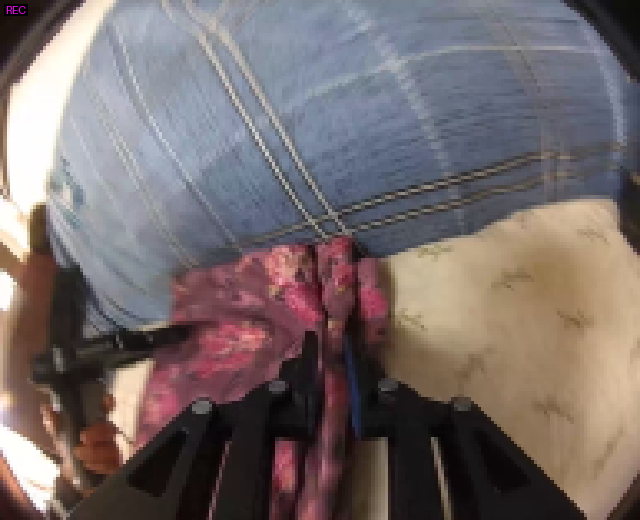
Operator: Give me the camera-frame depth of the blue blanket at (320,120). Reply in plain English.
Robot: It's 12.3 centimeters away.
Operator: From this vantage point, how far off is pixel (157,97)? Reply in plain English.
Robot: 11.6 centimeters, roughly.
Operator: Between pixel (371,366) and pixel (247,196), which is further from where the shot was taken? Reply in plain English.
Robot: Farther: pixel (247,196)
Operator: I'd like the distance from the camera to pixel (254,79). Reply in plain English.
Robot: Estimated at 10.9 centimeters.
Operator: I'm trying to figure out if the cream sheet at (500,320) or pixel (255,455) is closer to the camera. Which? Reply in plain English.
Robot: Pixel (255,455).
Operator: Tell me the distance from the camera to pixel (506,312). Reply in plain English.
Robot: 9.7 centimeters or so.
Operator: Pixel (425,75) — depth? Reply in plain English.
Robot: The depth is 9.1 centimeters.
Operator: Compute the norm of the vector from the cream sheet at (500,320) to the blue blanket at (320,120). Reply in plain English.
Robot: They're about 14.5 centimeters apart.
